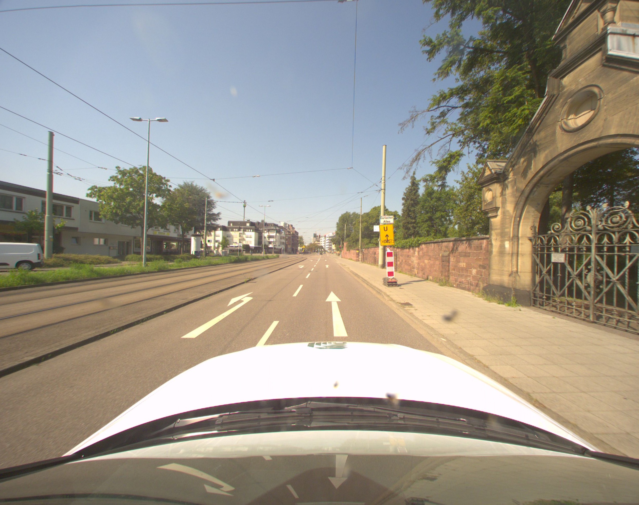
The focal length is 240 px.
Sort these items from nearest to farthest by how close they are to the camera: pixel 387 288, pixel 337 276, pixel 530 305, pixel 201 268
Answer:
pixel 530 305, pixel 387 288, pixel 337 276, pixel 201 268

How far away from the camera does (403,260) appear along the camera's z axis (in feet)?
51.7

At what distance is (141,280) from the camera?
38.7 feet

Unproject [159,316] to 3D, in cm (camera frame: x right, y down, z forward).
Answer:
(-399, 157, 578)

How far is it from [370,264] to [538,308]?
2062 cm

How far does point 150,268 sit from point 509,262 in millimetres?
18863

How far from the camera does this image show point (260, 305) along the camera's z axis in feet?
21.9

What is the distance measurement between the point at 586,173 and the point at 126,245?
49.3 meters

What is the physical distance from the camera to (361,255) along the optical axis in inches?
1470

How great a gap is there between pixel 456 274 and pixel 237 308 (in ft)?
26.5

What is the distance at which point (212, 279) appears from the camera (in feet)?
41.9

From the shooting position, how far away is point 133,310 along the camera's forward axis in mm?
5950

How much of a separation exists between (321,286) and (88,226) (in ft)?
111

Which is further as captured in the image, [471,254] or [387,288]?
[387,288]

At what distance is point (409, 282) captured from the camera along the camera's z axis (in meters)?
10.9

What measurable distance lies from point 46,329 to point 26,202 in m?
29.9

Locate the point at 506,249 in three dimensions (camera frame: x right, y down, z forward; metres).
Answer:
(5.07, -0.05, 6.64)

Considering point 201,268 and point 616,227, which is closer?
point 616,227

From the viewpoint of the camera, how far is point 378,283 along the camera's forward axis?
10679 mm

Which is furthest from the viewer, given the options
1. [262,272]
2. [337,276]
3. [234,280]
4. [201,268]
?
[201,268]

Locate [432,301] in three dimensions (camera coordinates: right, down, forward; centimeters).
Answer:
(311, 143, 685)

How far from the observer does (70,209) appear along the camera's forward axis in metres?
27.0
